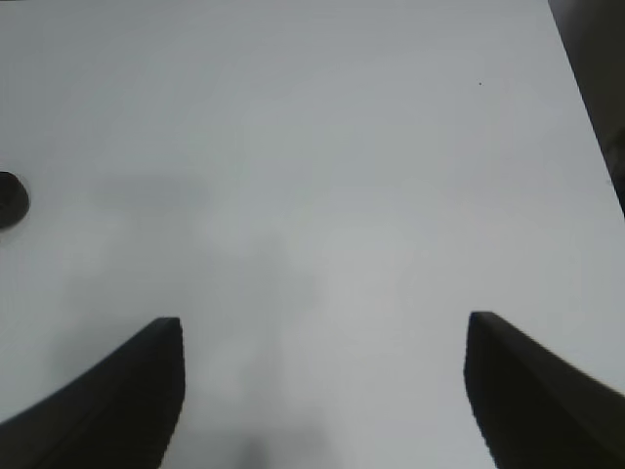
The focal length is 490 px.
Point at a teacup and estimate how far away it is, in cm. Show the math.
Pixel: (10, 197)
Edges: (15, 175), (15, 225)
Size in pixels = 225 - 175 = 50 px
Real size ≈ 3.9 cm
Depth = focal length · real size / size in pixels = 490 · 3.9 / 50 = 38.2 cm
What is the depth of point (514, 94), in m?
0.462
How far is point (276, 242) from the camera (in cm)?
37.9
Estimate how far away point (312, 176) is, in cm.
41.2
